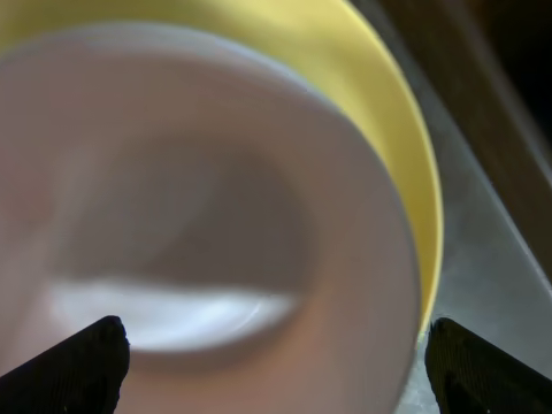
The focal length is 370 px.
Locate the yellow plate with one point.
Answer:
[415,161]

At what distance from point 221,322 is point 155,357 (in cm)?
2.7

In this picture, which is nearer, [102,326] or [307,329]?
[102,326]

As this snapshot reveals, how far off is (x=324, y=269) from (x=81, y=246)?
0.09m

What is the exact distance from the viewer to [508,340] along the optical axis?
0.14 m

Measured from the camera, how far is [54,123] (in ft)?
0.40

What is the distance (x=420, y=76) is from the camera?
0.413 ft

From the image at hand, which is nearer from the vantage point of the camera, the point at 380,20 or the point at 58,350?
the point at 58,350

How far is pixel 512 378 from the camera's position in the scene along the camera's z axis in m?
0.07

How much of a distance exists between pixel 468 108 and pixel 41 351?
0.17 m

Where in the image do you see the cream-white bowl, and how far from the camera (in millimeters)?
(190, 230), 130 millimeters

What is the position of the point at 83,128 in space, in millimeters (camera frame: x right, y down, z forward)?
(-64, -26, 124)

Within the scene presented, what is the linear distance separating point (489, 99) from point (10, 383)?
0.15 m

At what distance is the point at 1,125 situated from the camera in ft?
0.39

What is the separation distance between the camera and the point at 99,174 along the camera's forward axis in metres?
0.13

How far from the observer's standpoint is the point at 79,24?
0.389ft

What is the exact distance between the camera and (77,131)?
0.12 meters

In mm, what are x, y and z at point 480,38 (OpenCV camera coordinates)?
(68, -56, 123)
